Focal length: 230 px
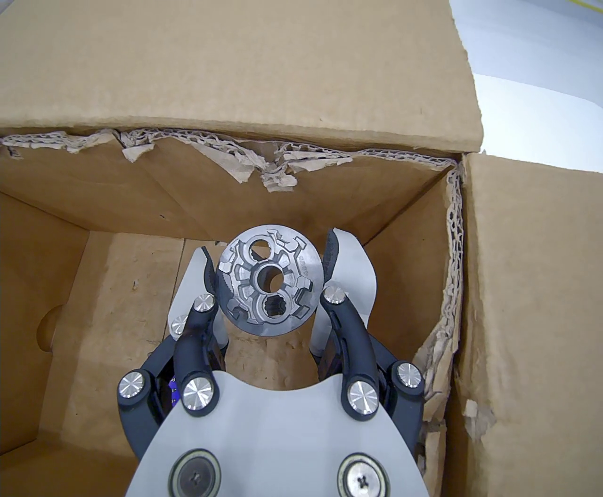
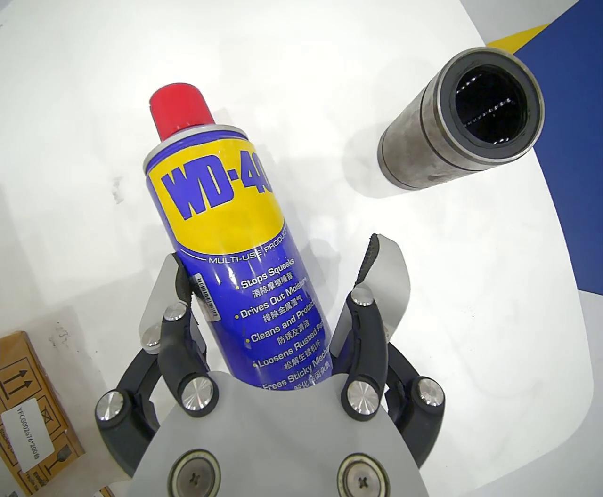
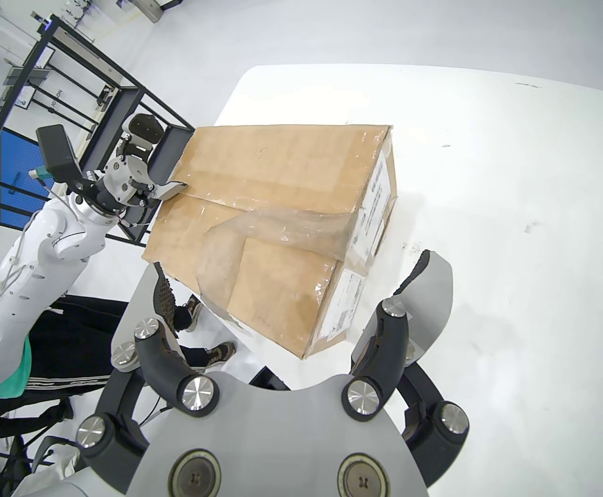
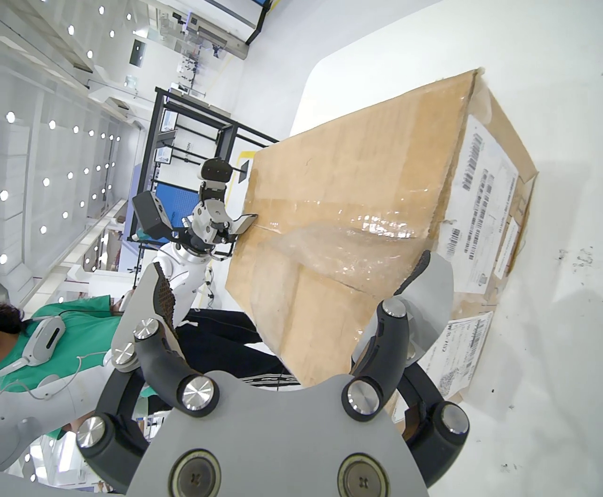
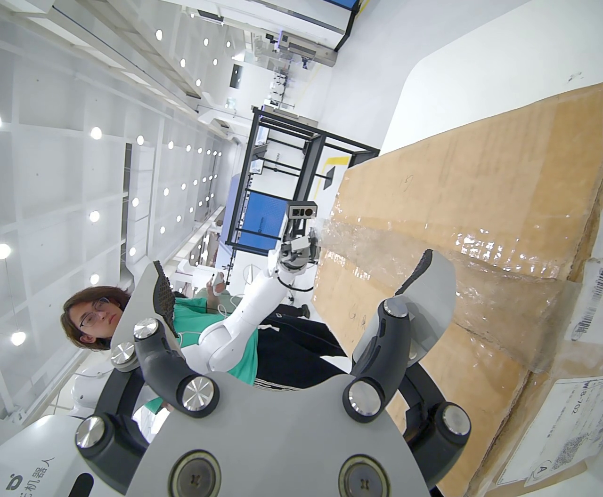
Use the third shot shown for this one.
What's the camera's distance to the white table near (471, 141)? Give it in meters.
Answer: 0.316 meters.
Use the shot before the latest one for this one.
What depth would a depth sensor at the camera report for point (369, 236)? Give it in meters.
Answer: 0.166 meters.
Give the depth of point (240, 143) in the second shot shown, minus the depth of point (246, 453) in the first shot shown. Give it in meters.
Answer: 0.064 meters.
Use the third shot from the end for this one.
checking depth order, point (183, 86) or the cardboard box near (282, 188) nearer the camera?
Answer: The cardboard box near (282, 188).
